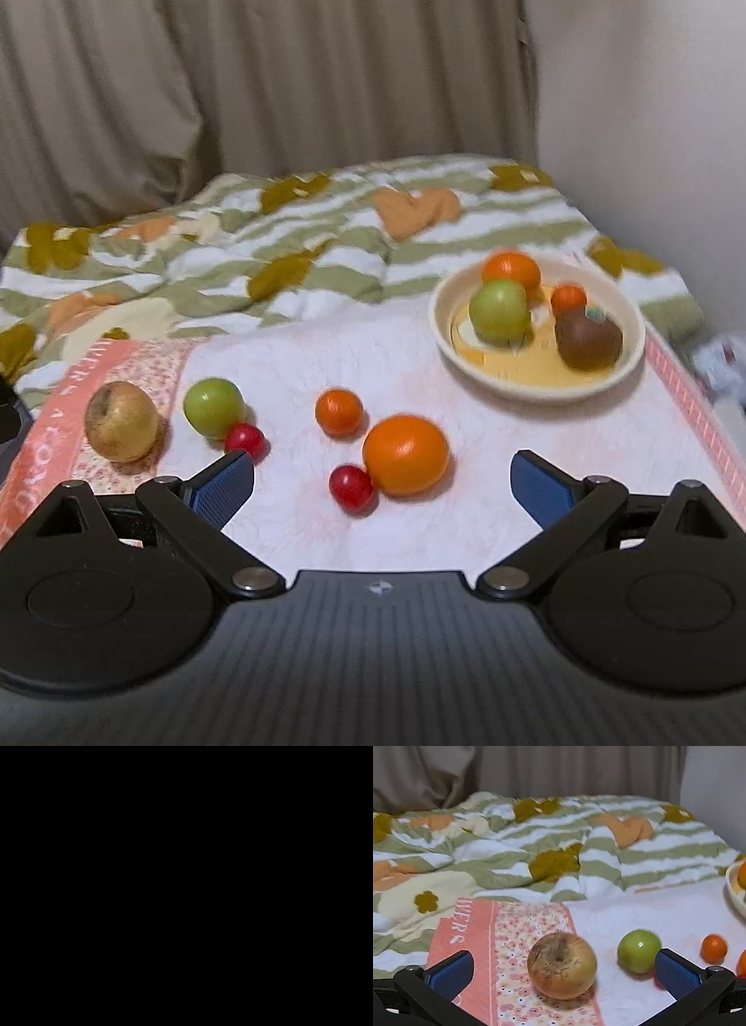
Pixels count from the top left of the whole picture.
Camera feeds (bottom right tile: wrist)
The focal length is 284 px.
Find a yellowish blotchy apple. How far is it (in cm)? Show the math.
Location: (562, 965)
Edge pixels: (529, 976), (595, 955)
Apparent size = sqrt((595 - 529)^2 + (976 - 955)^2) = 69 px
Real size ≈ 7.0 cm
Distance from the camera = focal length * real size / apparent size = 284 * 7.0 / 69 = 28.8 cm
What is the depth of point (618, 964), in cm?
33.2
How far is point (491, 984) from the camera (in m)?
0.305
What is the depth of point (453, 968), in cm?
11.8
